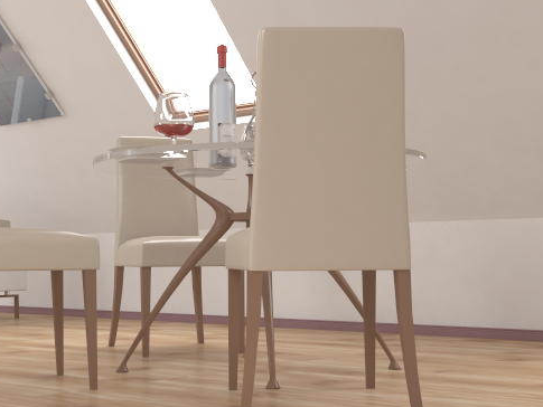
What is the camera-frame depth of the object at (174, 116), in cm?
325.0
